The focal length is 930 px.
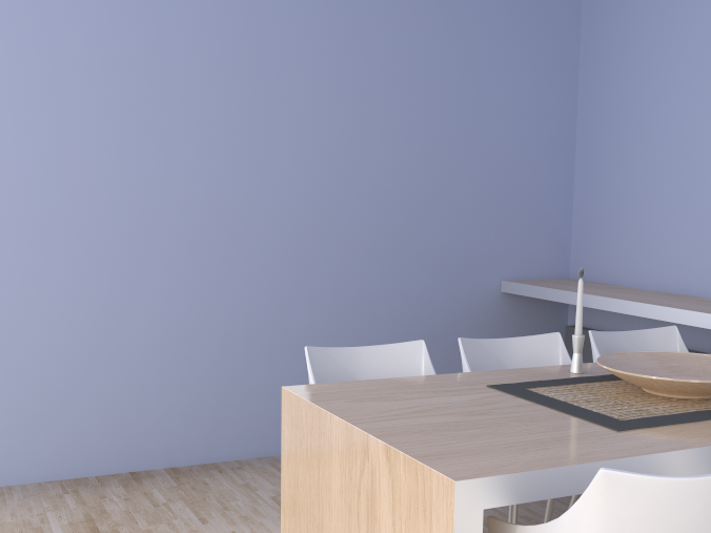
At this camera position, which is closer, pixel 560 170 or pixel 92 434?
pixel 92 434

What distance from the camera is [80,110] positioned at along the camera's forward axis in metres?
4.09

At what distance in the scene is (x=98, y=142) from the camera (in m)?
4.13

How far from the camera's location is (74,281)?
13.6 ft

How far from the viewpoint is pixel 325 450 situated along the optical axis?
7.98 feet

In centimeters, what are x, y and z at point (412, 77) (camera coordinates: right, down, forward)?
(29, -95, 473)

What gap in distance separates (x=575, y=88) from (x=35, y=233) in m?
2.93

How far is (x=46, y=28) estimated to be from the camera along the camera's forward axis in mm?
4018

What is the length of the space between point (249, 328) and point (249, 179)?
2.32 feet

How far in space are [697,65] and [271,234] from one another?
2.16 m

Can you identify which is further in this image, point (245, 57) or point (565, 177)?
point (565, 177)

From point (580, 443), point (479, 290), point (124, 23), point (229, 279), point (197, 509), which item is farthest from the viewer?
point (479, 290)

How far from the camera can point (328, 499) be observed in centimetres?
242

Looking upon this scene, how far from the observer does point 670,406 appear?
2.51m

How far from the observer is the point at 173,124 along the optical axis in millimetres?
4260

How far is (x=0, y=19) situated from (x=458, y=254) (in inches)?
94.8

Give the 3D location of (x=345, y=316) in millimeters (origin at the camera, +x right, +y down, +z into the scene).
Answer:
(-49, 254, 4677)

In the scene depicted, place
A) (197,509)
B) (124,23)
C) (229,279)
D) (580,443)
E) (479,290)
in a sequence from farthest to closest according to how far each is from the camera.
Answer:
(479,290) > (229,279) > (124,23) > (197,509) > (580,443)

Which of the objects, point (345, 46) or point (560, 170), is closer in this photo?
point (345, 46)

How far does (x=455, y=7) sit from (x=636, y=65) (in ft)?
3.17

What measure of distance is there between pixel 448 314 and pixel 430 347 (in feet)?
0.65

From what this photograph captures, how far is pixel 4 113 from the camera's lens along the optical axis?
397cm

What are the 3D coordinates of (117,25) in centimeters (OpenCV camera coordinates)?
(-102, -103, 413)
